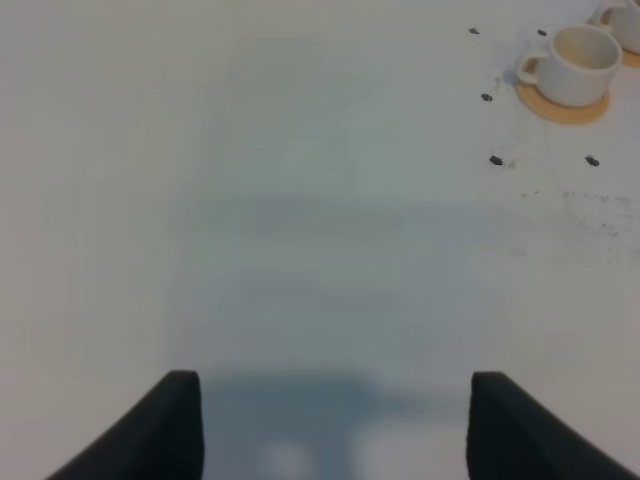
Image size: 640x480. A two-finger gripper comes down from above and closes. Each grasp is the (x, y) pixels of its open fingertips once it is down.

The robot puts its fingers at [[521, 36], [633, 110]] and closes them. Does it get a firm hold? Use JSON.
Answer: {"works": true}

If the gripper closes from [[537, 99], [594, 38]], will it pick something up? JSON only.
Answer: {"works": true}

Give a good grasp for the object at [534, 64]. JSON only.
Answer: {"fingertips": [[531, 42], [615, 107]]}

